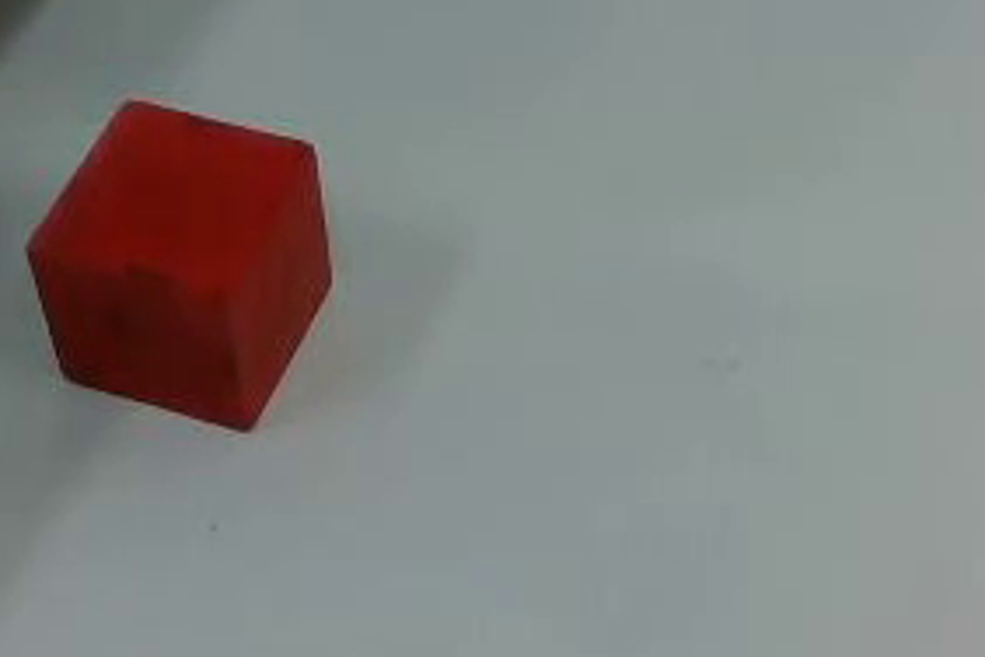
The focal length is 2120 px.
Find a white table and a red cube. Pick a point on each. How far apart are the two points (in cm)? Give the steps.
White table: at (972, 138), depth ≈ 53.5 cm
Red cube: at (183, 263), depth ≈ 45.6 cm
Difference across the image ≈ 19.3 cm
Depth difference = 53.5 - 45.6 = 7.9 cm
Total distance = √(difference across the image² + depth difference²) = √(19.3² + 7.9²) = 20.9 cm
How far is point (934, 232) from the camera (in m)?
0.52
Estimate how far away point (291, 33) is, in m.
0.57
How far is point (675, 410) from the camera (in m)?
0.48
